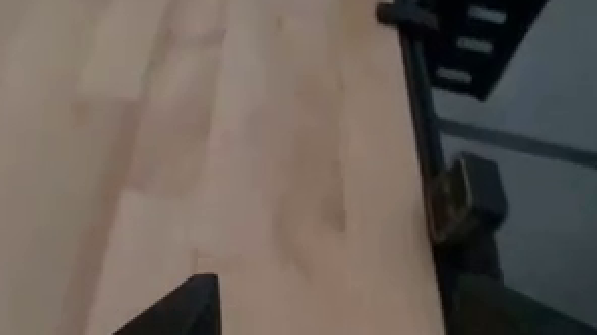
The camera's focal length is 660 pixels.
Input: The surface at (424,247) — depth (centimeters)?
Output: 42.6 centimeters
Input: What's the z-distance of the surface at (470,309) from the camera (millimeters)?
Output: 99 millimeters
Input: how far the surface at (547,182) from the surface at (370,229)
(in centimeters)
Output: 157.0 centimeters
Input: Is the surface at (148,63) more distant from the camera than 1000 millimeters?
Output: nope
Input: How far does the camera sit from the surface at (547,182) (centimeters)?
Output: 185.2 centimeters
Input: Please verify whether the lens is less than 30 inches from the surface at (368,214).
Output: yep
